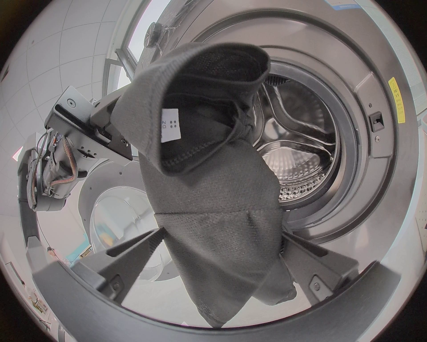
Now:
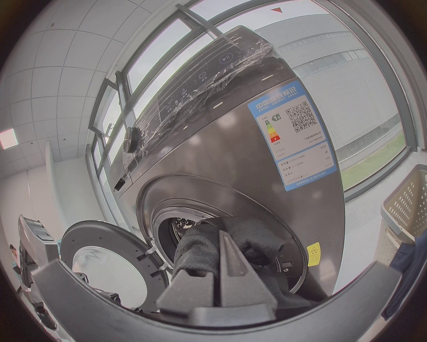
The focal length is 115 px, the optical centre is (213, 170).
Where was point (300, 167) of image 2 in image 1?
out of view
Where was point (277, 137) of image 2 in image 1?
out of view
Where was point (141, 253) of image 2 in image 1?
hidden
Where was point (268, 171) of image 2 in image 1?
out of view
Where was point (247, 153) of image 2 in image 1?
out of view
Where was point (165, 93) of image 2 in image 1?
out of view
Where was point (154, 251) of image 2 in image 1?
hidden
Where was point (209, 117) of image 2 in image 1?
out of view
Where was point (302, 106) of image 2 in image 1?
out of view
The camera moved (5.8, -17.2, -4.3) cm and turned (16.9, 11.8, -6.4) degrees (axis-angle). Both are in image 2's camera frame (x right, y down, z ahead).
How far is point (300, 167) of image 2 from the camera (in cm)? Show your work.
Match in image 1: out of view, so can't triangulate
Estimated depth ≈ 10.9 cm
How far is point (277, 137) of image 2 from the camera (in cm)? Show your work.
Match in image 1: out of view, so can't triangulate
Estimated depth ≈ 11.3 cm
